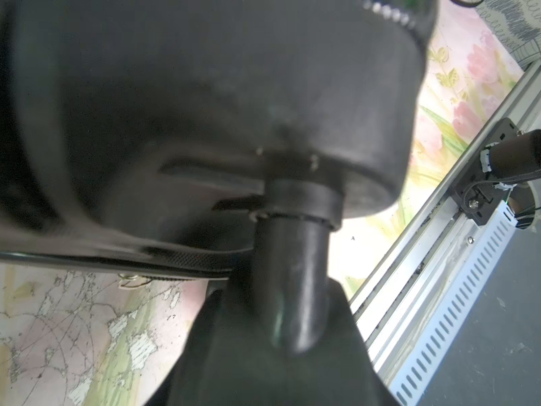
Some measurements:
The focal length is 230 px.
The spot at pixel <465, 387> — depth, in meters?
around 0.292 m
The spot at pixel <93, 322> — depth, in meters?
around 0.211 m
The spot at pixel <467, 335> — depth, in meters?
around 0.307 m
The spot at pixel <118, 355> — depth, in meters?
around 0.211 m
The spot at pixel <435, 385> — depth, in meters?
around 0.283 m
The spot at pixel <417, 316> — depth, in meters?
around 0.295 m
